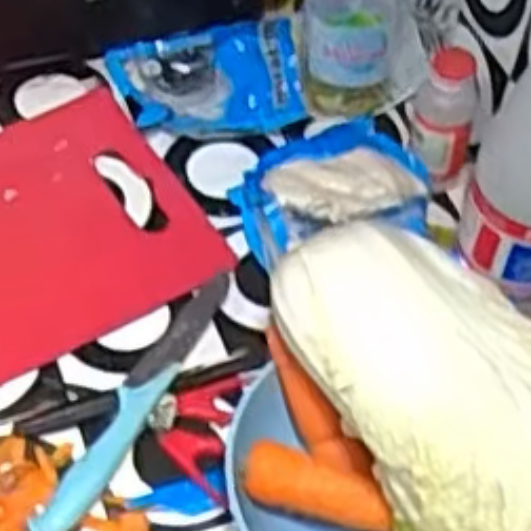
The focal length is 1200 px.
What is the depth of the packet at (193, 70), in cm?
83.5
